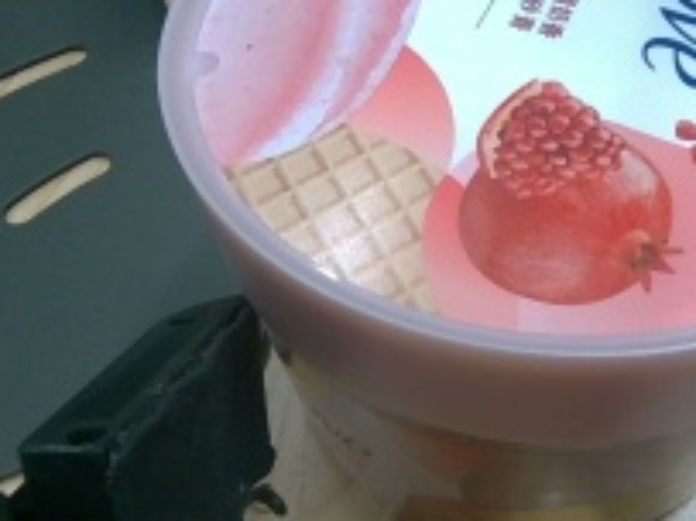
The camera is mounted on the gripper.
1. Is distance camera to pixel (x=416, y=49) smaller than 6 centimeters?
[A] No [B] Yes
[A] No
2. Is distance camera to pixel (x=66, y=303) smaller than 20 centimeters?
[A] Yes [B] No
[A] Yes
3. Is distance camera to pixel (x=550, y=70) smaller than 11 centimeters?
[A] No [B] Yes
[B] Yes
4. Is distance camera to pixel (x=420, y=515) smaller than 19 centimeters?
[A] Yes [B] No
[A] Yes
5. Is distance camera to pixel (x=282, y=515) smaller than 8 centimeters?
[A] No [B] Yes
[A] No
